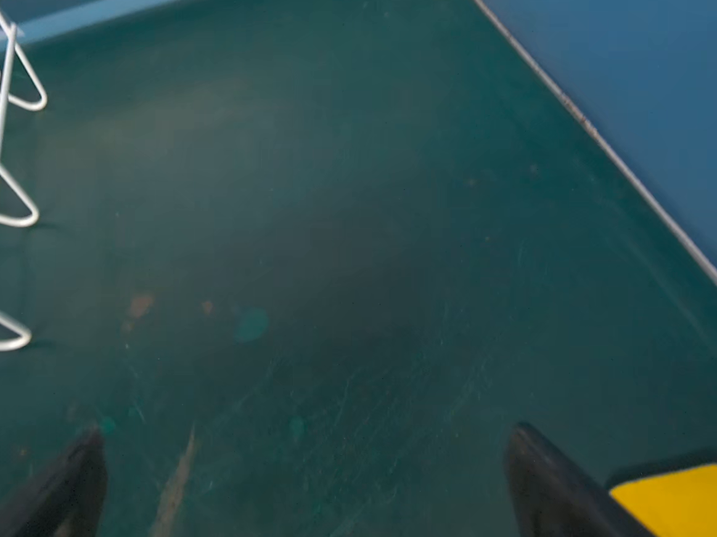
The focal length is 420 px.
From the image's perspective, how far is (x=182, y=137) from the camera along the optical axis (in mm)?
277

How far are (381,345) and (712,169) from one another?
0.699ft

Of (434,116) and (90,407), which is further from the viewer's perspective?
(434,116)

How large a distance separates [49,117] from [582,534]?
1.229 feet

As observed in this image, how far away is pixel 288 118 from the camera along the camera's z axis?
285 millimetres

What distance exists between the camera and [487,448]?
0.21m

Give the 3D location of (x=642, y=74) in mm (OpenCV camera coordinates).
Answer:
(176, -117, 280)

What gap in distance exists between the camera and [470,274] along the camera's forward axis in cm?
24.4

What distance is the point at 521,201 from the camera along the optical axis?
0.26 m

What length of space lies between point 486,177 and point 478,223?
0.106 feet

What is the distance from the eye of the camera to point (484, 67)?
1.004 feet

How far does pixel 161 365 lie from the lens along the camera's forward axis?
0.716 ft

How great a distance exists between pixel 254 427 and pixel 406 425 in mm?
73

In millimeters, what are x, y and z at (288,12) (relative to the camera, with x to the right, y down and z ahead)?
(-61, -208, 331)

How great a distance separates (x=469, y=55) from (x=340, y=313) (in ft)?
0.69

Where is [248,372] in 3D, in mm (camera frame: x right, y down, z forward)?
(-59, 49, 219)

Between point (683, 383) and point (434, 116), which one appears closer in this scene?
point (683, 383)

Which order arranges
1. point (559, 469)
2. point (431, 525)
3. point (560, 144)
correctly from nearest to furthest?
point (559, 469) < point (431, 525) < point (560, 144)

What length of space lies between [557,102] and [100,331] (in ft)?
1.05

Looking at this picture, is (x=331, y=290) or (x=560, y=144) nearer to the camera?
(x=331, y=290)

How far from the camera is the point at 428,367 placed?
0.733ft

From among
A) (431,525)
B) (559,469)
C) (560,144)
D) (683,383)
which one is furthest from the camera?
(560,144)

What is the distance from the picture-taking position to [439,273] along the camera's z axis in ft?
0.80
